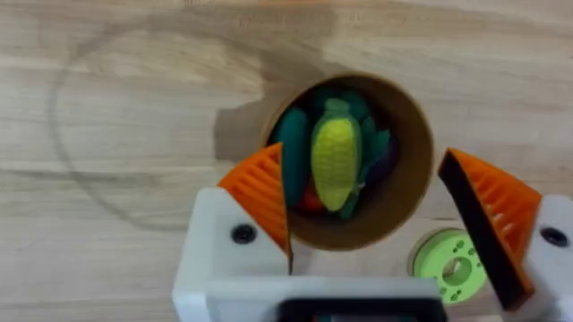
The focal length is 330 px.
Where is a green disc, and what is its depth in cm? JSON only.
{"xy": [446, 259], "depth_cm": 37.7}
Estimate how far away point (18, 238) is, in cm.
30.9
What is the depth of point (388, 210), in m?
0.286
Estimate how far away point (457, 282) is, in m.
0.383
